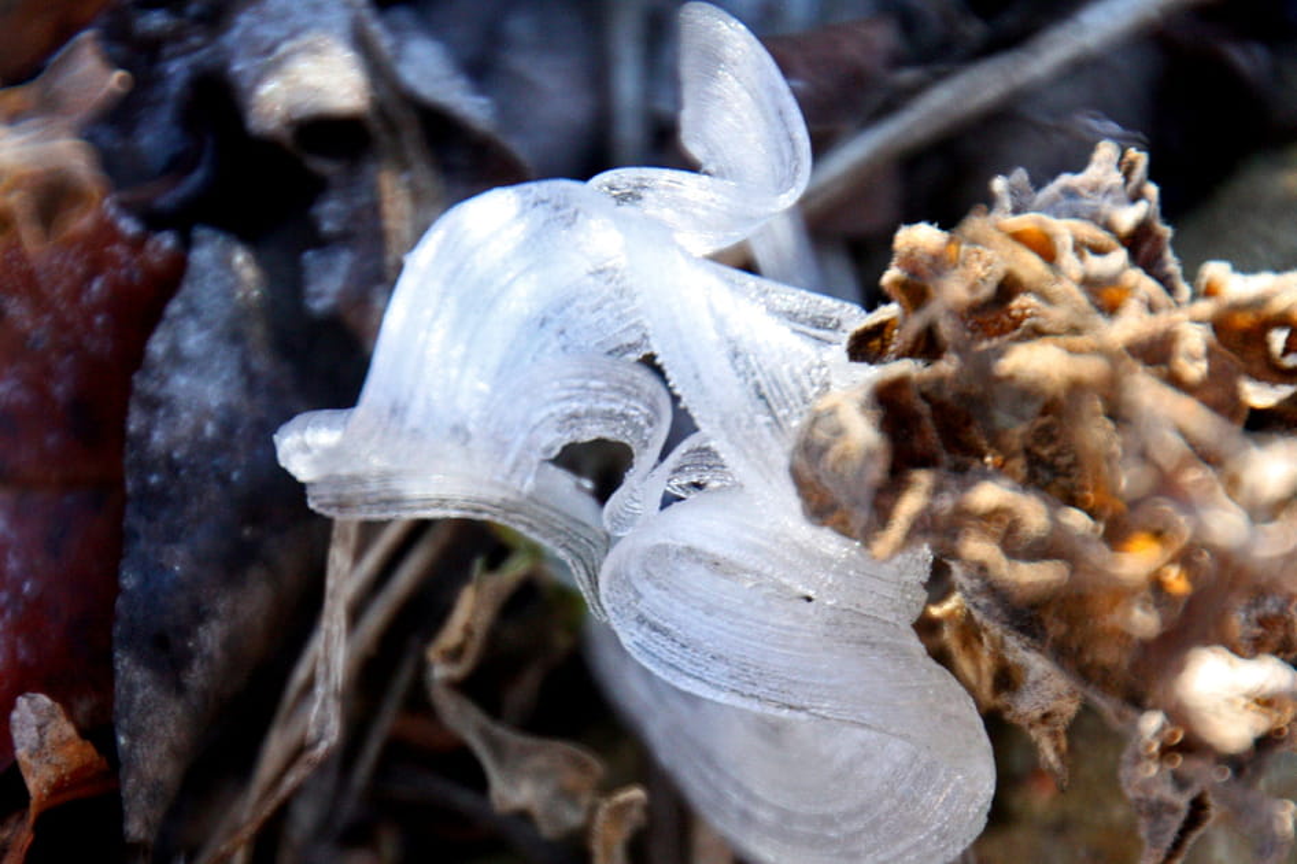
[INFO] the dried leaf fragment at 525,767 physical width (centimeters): 0.8
